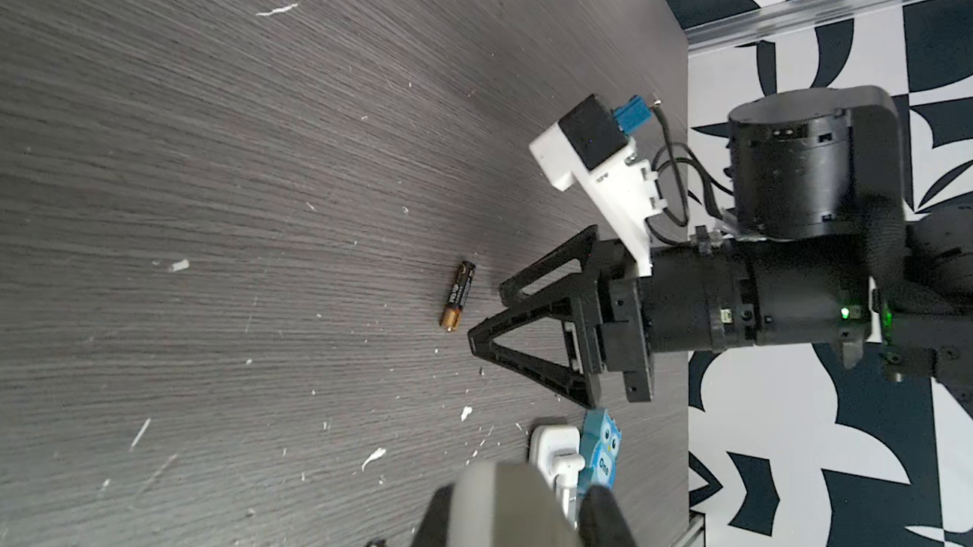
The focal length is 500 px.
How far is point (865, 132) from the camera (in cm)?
21.4
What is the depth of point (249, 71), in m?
0.22
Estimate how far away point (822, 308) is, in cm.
24.8
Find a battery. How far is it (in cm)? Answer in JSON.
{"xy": [457, 296], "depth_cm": 31.9}
